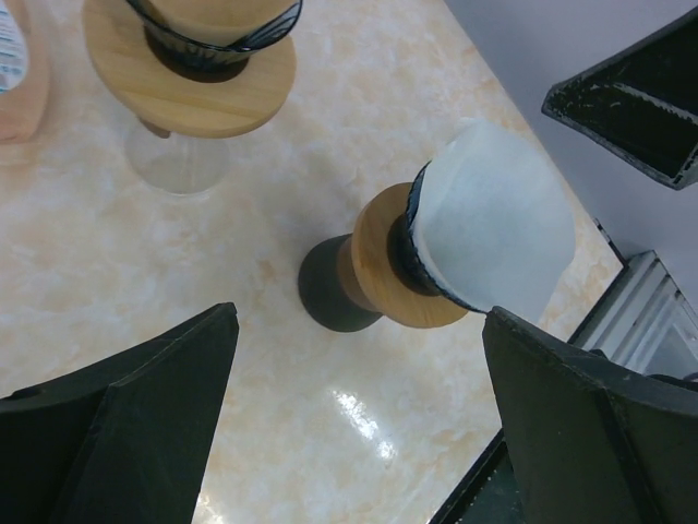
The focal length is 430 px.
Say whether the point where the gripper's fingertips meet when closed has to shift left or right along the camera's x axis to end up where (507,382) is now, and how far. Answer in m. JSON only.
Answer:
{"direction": "right", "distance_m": 0.043}

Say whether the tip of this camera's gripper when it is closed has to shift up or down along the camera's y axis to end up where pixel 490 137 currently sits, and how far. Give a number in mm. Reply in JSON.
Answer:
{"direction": "up", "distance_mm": 87}

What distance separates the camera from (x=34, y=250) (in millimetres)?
314

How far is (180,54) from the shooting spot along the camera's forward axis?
221 millimetres

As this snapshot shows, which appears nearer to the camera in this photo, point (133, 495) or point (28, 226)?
point (133, 495)

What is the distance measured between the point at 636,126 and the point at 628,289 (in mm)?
502

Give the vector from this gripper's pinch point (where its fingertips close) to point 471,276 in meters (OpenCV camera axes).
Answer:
(0.063, -0.011, 0.085)

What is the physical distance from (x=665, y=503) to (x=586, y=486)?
19mm

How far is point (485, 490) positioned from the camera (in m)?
0.42

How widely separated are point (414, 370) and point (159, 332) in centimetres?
23.7

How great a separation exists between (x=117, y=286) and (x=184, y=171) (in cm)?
11.4

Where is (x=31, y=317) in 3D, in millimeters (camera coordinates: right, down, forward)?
(-234, 39, 304)

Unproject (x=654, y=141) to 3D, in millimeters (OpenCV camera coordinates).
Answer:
(121, -49, 170)

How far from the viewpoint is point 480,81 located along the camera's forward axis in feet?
1.86

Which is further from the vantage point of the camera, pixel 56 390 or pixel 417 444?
pixel 417 444

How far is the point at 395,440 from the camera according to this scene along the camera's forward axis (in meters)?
0.40

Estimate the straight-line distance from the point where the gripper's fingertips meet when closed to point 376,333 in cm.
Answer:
27.2

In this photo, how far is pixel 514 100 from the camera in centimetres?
59.2

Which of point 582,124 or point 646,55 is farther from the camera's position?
point 582,124

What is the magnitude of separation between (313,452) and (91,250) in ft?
0.80

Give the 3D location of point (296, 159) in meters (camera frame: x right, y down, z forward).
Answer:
(-0.058, -0.102, 0.425)

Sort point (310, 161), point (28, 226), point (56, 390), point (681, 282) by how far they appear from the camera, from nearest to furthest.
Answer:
point (56, 390), point (28, 226), point (310, 161), point (681, 282)

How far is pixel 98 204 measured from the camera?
0.34 m

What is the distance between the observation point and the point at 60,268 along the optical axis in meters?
0.32

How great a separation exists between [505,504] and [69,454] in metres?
0.46

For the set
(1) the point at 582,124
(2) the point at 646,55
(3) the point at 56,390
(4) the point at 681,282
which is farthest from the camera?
(4) the point at 681,282

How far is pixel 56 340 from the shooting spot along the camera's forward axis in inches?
12.09
